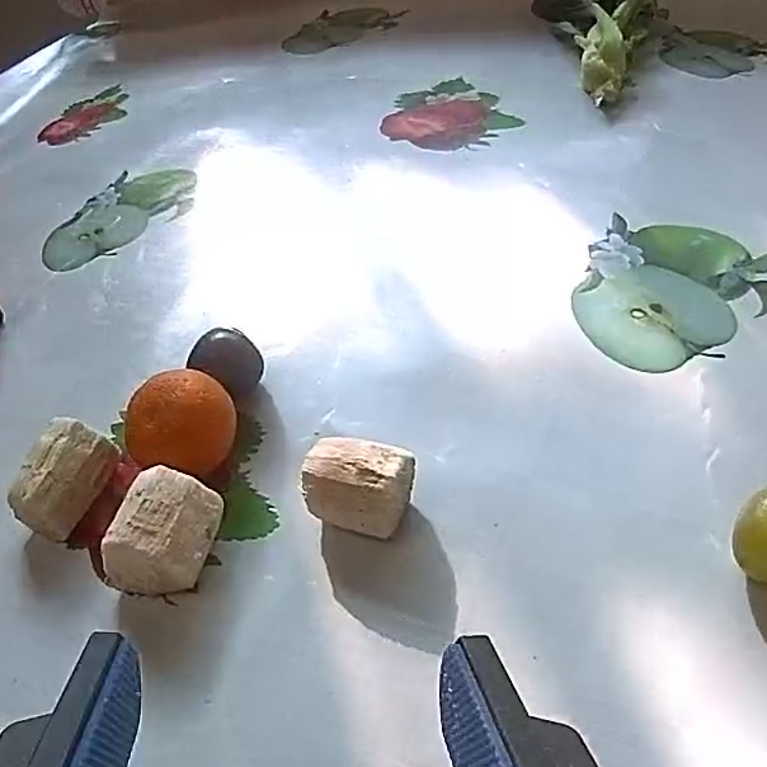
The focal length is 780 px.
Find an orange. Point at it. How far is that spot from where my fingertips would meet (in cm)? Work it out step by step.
Where the fingertips would meet: pixel (290, 667), depth ≈ 12.9 cm
Orange: pixel (183, 417), depth ≈ 23.3 cm
Forward = object depth − fingertip depth = 23.3 − 12.9 = 10.4 cm
Right of the fingertips ≈ -3.1 cm
Down from the fingertips ≈ -4.7 cm
Straight-line distance = √(forward² + right² + down²) = √(10.4² + (-3.1)² + (-4.7)²) = 11.8 cm
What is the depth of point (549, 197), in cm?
31.0
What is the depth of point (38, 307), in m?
0.348
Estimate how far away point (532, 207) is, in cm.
30.7
